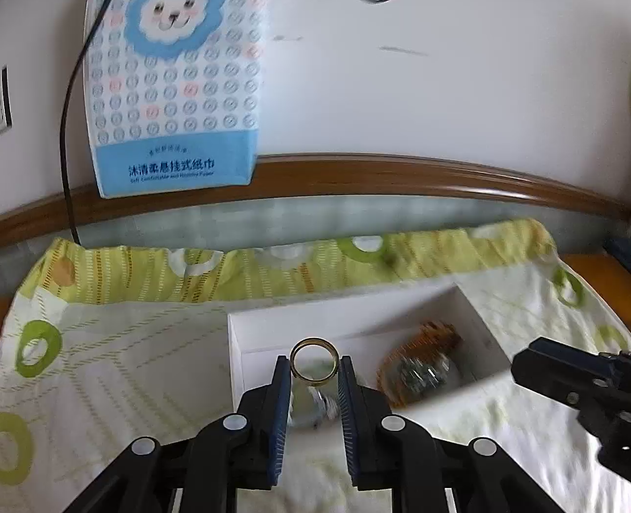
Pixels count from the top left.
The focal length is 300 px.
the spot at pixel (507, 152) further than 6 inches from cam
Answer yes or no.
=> Yes.
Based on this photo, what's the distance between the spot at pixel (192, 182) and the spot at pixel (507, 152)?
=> 15.8 inches.
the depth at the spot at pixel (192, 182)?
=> 9.3 inches.
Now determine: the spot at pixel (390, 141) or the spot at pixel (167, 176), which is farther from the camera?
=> The spot at pixel (390, 141).
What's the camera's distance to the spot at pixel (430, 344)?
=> 8.2 inches.
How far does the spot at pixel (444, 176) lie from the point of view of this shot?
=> 12.8 inches.
